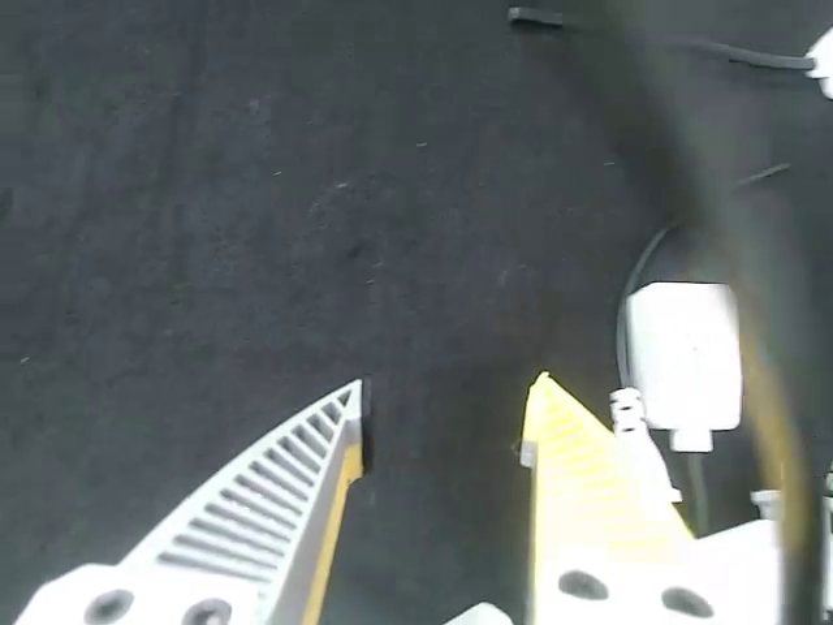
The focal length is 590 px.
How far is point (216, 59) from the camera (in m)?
0.229
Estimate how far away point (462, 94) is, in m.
0.235
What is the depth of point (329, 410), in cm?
11.7
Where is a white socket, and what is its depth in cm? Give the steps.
Pixel: (683, 353)
Opposite edges: (681, 283), (689, 452)
Size in the image = √((689 - 681)² + (452 - 283)²) = 169 px
Real size ≈ 5.6 cm
Distance = focal length · real size / size in the image = 590 · 5.6 / 169 = 19.6 cm
